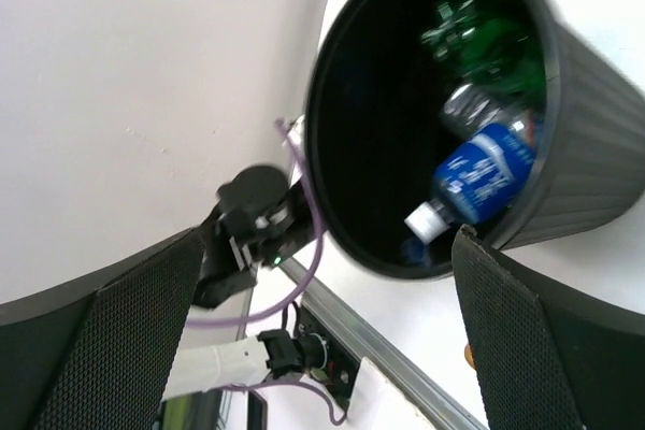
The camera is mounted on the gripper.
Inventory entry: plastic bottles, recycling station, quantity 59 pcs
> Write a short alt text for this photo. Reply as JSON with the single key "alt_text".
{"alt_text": "Wrist-camera view of a black bin lying on its side with plastic bottles inside, with gripper fingers in the foreground and robot parts at the left."}
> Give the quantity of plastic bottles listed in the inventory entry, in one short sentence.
The entry lists 59 pcs of plastic bottles.
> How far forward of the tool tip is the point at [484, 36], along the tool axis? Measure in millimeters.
214
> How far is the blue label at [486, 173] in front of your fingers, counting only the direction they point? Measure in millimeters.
141
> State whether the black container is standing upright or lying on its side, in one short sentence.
The black container is lying on its side.
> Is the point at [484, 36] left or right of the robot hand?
right
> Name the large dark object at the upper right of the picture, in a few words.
A black bin
